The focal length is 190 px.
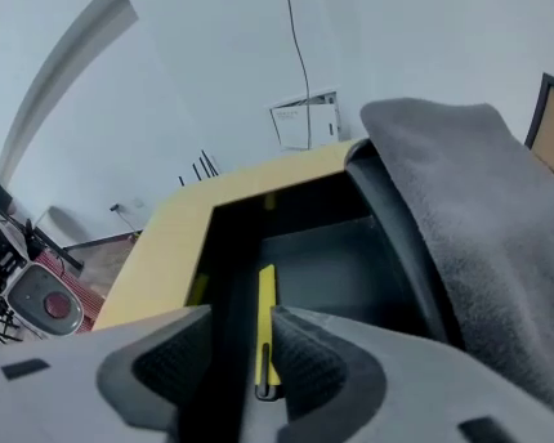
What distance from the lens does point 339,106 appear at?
747mm

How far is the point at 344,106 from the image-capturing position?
2.412 ft

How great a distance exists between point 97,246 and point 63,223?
1.646 feet

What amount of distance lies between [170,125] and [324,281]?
1071mm

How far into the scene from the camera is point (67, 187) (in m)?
1.086

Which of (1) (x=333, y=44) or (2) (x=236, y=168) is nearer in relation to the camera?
(1) (x=333, y=44)

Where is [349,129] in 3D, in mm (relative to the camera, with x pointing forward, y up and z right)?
(800, 396, 329)

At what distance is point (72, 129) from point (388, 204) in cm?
163.9

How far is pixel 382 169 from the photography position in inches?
4.47

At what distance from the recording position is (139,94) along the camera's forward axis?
71.7 cm

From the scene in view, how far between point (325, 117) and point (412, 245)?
2.367ft

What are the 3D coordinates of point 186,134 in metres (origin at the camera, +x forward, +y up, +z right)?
(0.897, 0.466, -0.470)

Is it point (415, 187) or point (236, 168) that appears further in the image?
point (236, 168)

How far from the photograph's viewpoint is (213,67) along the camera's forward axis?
62.0cm

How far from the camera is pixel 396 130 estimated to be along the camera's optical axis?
0.101 meters

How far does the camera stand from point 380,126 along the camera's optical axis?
10.9 centimetres

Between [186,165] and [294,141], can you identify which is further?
[186,165]

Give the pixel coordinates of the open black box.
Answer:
(342, 268)
